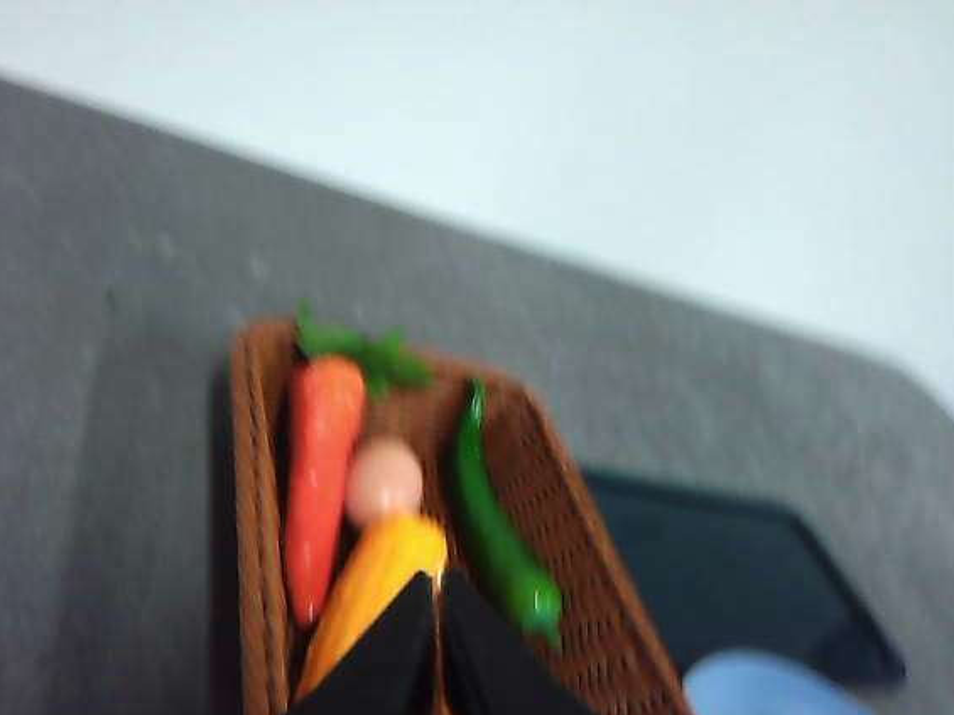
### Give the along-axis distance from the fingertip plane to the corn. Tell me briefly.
Approx. 180 millimetres.

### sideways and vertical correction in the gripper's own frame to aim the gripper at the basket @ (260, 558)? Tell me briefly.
Move 72 millimetres left and 94 millimetres down.

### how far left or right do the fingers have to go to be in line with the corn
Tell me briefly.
Looks like 30 millimetres left.

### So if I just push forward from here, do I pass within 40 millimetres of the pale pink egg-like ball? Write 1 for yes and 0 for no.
0

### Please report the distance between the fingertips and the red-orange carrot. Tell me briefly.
Something like 260 millimetres.

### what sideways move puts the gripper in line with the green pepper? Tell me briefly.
32 millimetres right to line up with the green pepper.

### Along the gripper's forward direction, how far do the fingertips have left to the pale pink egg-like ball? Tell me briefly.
The pale pink egg-like ball: 250 millimetres.

